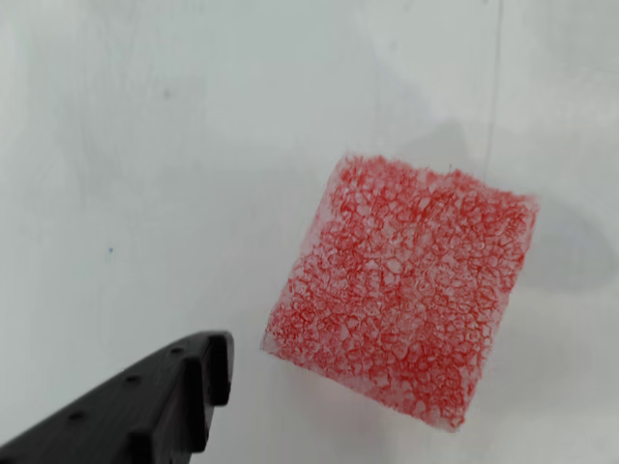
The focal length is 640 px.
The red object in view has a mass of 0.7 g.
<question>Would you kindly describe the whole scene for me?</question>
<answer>A red, porous-looking foam block rests at an angle on a pale, smooth surface with a few small marks and soft shadows. A dark, bumpy object, probably part of the gripper, reaches in from the lower left corner.</answer>
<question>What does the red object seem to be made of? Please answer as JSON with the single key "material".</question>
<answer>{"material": "foam"}</answer>
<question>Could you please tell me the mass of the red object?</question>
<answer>The red object has a mass of 0.7 g.</answer>
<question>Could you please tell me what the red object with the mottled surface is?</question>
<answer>It looks like a block of red foam or sponge, roughly cube-shaped.</answer>
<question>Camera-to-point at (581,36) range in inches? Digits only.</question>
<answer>6.7</answer>
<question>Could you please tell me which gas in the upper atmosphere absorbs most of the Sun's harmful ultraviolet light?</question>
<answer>Ozone absorbs most of the Sun's harmful ultraviolet light.</answer>
